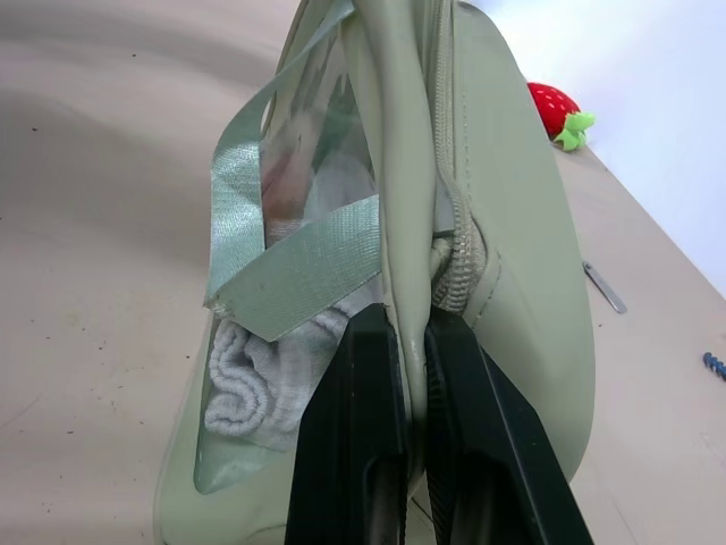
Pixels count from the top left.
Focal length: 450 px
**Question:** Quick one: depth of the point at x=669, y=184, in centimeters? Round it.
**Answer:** Approximately 60 cm.

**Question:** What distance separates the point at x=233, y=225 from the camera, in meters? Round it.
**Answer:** Approximately 0.17 m.

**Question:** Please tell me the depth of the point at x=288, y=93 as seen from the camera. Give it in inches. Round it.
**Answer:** Approximately 7 in.

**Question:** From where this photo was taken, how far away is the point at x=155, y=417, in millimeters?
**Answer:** Approximately 190 mm.

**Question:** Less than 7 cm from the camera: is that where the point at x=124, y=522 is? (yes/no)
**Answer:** No.

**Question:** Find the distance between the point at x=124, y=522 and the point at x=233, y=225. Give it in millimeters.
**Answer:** Approximately 115 mm.

